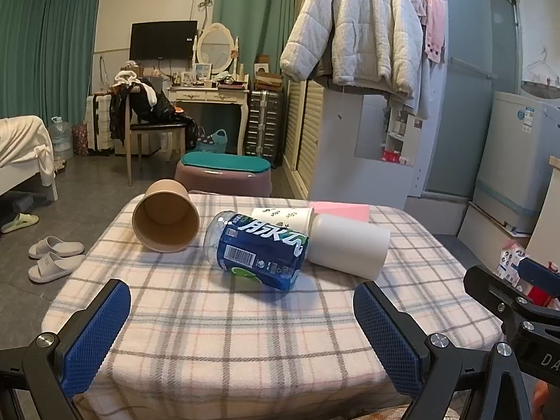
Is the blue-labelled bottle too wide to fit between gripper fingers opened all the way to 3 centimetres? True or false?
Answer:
true
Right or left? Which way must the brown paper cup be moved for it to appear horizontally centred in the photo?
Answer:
right
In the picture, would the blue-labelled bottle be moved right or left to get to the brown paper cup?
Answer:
left
